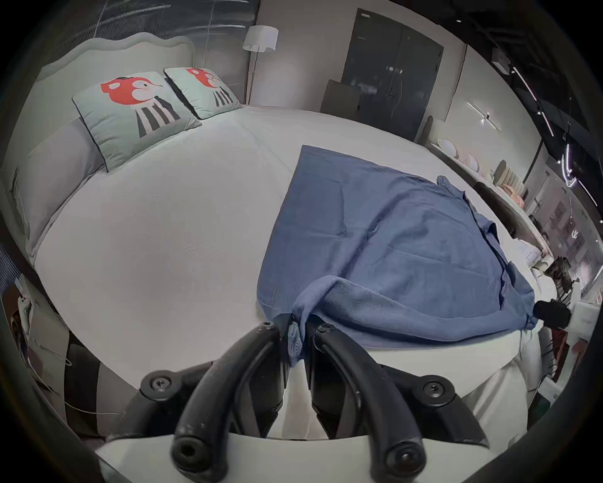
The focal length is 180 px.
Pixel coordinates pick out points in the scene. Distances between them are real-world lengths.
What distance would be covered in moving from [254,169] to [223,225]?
15.5 centimetres

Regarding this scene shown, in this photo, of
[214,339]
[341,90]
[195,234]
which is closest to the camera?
[214,339]

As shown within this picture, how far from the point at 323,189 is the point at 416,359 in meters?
0.274

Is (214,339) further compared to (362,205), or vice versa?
(362,205)

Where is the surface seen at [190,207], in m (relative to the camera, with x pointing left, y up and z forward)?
(0.160, 0.049, 0.222)

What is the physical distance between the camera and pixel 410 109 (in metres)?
2.006

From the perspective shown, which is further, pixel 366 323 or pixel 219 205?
pixel 219 205

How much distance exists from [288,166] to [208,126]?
47.8cm

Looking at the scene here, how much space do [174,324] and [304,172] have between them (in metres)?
0.312

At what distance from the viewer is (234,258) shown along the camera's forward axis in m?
0.180

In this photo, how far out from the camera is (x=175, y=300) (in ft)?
0.449

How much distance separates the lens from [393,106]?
2.036m

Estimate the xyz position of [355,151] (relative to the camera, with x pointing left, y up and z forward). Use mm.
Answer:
(-164, 277, 490)

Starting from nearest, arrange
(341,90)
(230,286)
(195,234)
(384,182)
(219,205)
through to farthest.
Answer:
(230,286) < (195,234) < (219,205) < (384,182) < (341,90)

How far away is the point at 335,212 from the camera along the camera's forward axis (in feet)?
0.841

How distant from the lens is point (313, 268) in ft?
0.606

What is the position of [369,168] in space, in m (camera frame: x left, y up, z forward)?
(-0.162, 0.174, 0.387)

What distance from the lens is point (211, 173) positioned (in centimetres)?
28.7

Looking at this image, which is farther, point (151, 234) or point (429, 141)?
point (429, 141)

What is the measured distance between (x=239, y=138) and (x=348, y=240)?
429mm

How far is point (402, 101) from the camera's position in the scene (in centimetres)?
193.7

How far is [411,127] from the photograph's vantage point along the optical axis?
87.38 inches

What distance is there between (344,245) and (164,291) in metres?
0.207
